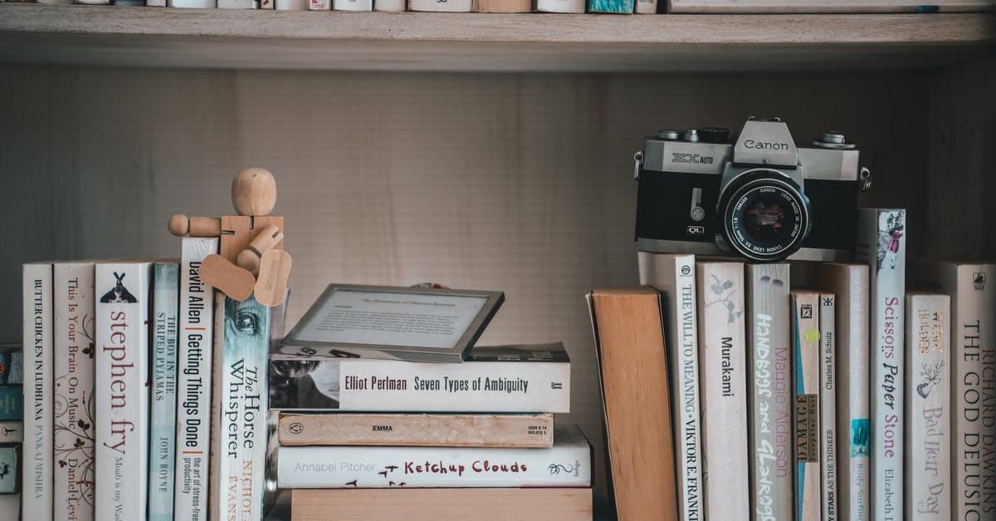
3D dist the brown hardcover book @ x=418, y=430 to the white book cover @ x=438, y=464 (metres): 0.025
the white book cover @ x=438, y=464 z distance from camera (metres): 0.689
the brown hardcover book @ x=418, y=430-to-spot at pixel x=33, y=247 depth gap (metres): 0.178
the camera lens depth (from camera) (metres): 0.687
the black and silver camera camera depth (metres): 0.686
